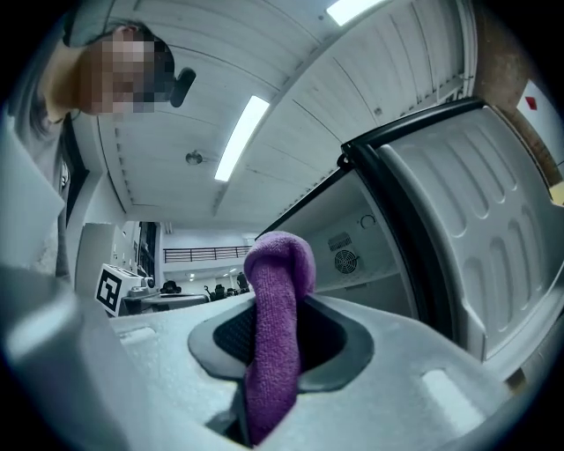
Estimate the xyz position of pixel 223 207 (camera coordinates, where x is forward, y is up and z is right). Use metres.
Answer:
(2.787, 0.389, -1.324)

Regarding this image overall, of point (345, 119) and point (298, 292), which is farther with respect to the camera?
point (345, 119)

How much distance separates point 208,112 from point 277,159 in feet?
3.922

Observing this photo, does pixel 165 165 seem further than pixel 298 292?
Yes

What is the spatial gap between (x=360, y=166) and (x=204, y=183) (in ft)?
8.166

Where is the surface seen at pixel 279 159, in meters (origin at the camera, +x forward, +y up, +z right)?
(2.041, 1.060, -0.059)

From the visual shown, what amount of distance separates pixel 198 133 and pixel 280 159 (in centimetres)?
125.2

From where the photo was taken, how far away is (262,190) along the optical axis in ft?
8.628

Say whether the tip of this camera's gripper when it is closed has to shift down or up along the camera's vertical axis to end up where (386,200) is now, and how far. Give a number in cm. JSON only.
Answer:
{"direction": "up", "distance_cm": 8.4}

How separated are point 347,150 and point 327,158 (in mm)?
2489

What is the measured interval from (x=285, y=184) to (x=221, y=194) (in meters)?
1.263

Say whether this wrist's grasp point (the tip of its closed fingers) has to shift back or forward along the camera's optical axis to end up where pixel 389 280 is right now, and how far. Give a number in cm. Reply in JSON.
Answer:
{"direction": "forward", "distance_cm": 18.4}

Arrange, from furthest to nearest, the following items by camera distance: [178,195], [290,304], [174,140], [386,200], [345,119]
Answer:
[178,195] > [345,119] > [174,140] > [386,200] > [290,304]

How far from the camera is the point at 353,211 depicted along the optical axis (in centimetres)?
38.5

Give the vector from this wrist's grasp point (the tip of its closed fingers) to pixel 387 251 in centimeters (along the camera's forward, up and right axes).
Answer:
(20.3, -2.0, 29.2)

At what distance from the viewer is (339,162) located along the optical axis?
20.1 centimetres

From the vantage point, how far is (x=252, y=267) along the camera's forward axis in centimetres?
8.7

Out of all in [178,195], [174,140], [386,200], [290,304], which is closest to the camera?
[290,304]

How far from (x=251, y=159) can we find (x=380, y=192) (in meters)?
2.089

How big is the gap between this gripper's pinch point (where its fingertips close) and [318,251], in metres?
0.425

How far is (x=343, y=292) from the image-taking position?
0.402 m

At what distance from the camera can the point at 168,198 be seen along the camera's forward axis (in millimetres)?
2049

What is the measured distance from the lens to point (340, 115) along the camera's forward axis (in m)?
1.501

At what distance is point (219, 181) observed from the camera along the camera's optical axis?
2.143 m

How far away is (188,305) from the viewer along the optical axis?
0.166 metres

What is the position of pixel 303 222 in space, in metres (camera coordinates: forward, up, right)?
(0.370, 0.007, 0.056)

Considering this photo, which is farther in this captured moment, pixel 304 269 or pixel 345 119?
pixel 345 119
